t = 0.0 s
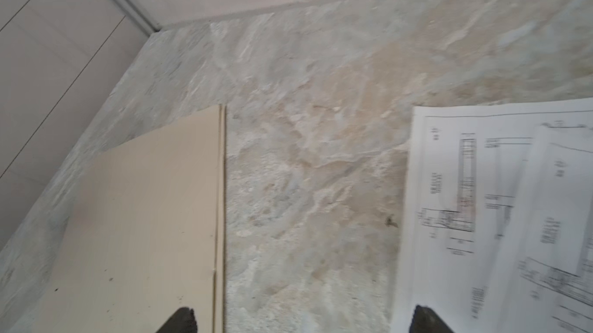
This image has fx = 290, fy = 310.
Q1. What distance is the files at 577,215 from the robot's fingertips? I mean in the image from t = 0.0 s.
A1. 19.6 centimetres.

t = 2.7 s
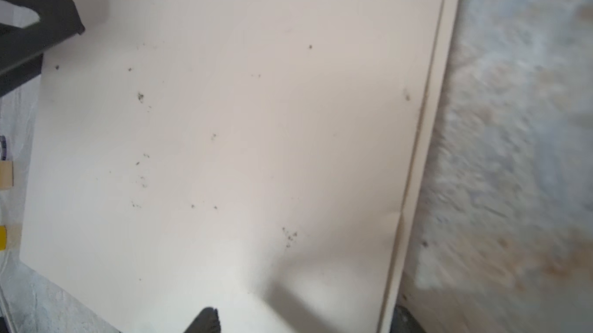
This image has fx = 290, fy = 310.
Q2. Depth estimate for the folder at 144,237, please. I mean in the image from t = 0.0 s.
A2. 34.6 centimetres.

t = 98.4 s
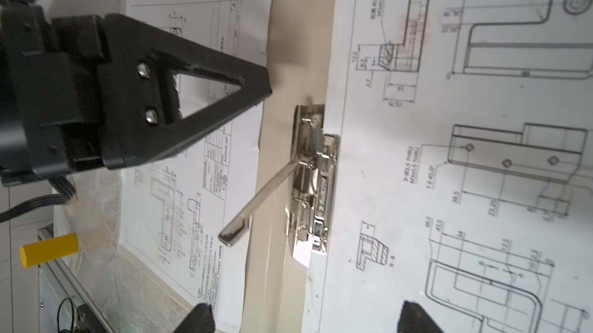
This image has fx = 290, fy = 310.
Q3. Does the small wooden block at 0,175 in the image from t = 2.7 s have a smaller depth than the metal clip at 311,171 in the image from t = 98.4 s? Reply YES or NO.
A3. NO.

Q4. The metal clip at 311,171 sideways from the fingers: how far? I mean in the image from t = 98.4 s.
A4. Right: 0.6 centimetres.

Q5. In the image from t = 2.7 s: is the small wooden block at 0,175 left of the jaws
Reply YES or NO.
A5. YES.

